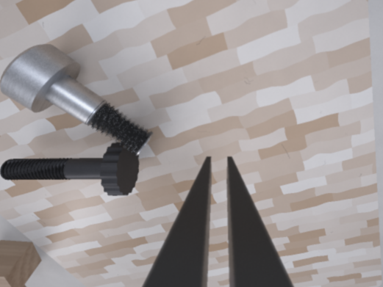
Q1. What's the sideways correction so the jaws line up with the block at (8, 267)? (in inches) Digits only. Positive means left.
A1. 8.1

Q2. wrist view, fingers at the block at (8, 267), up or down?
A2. down

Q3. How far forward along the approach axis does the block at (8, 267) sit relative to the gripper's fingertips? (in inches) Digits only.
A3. 1.0

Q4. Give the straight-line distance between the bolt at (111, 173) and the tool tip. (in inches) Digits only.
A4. 3.0

